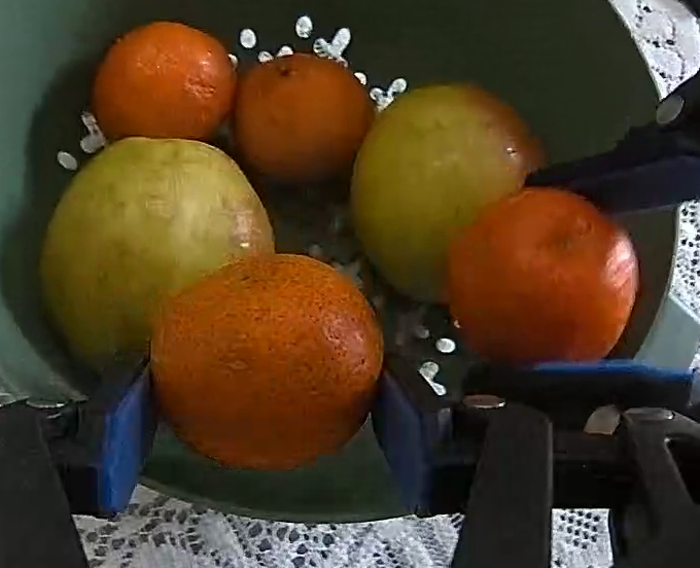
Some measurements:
the point at (204,221) depth (from camera): 0.189 m
range to the point at (26,57): 0.202 m
dist the point at (644,42) to the point at (26,57): 0.261 m
camera depth of the point at (644,42): 0.319 m
line length the point at (204,221) to the point at (229,277): 0.046 m
proximity winner the point at (229,277) vs the point at (505,526): the point at (505,526)
more remote of the point at (548,320) and the point at (146,112): the point at (146,112)
